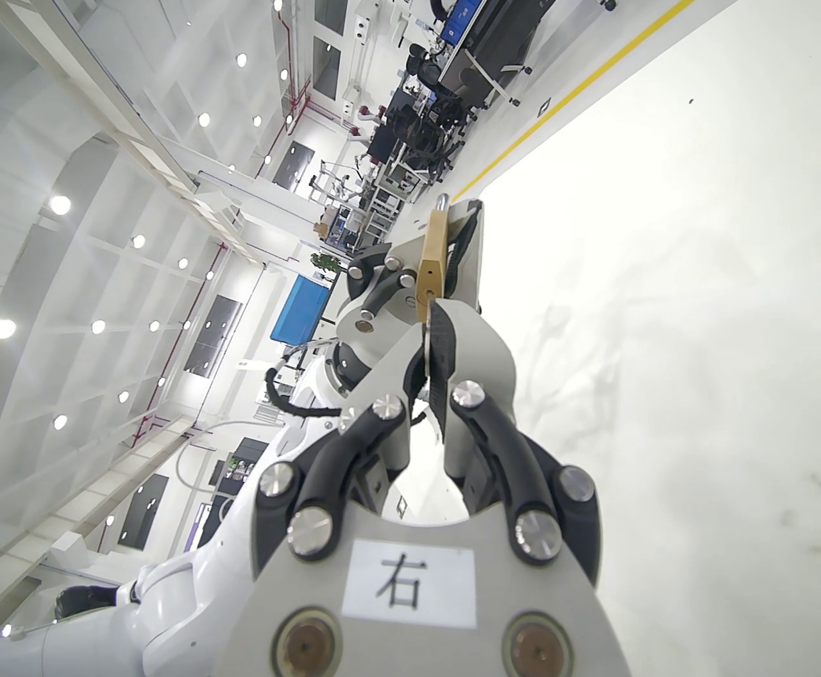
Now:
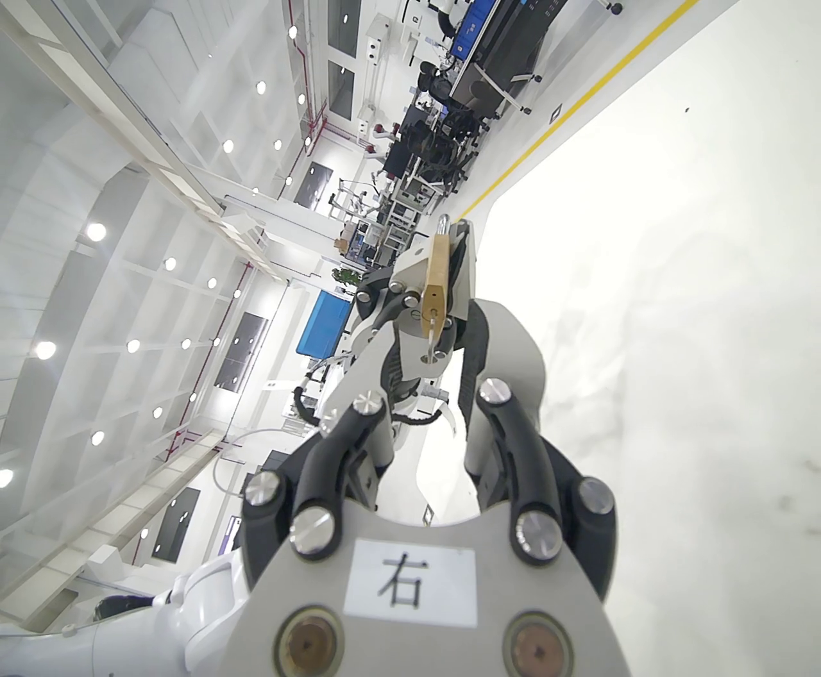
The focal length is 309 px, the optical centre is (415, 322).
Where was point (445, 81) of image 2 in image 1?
[434, 65]
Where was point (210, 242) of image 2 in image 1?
[181, 220]
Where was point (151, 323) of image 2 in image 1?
[117, 303]
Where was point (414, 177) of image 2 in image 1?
[399, 163]
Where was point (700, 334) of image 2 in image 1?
[695, 333]
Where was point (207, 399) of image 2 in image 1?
[176, 383]
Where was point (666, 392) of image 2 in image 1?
[657, 391]
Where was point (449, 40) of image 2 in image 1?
[440, 23]
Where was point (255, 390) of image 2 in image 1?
[227, 376]
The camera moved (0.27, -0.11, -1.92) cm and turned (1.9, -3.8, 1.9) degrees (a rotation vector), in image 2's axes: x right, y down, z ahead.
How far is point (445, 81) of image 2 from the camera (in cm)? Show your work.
Match in image 1: (434, 65)
Lens distortion: too large to triangulate
Depth ≈ 344.2 cm
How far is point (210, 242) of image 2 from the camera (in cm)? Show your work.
Match in image 1: (181, 220)
Lens distortion: too large to triangulate
Depth ≈ 478.4 cm
